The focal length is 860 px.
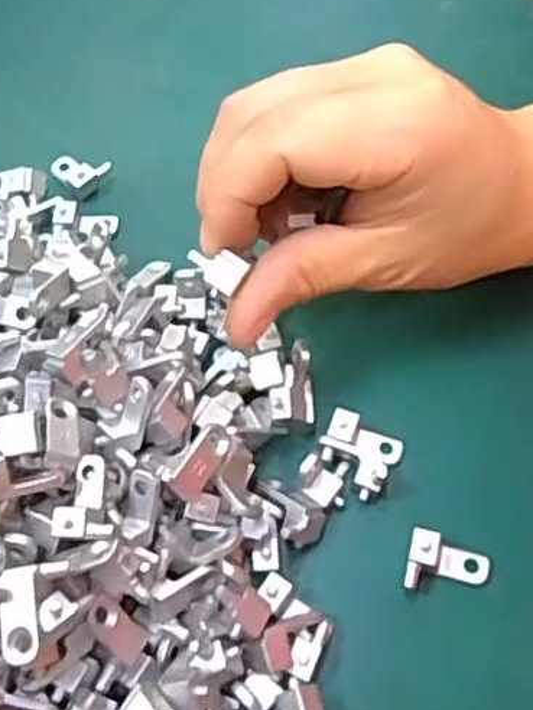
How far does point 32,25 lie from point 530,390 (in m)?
0.269

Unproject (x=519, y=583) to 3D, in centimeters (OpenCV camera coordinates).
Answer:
(7.2, 6.6, 26.5)

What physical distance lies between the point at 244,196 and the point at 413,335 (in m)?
0.095

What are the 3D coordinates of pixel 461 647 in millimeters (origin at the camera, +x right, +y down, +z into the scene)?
(54, 83, 259)

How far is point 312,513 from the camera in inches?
10.50

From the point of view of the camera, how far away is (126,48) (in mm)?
365

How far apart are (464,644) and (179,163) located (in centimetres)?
19.3

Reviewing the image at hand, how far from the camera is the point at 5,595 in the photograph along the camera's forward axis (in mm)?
213

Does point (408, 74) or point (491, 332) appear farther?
point (491, 332)

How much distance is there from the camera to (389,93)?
0.741 feet

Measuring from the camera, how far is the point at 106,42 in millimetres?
372

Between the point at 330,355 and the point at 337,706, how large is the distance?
4.21 inches

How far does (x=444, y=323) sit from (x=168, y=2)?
0.633 feet

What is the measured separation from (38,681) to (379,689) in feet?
0.316

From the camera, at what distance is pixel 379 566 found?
0.882ft

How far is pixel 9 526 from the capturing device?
0.229 meters

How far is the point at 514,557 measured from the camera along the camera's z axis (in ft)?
0.881

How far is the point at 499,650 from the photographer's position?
25.9cm

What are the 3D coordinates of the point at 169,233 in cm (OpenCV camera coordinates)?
(-3.7, -4.6, 31.7)
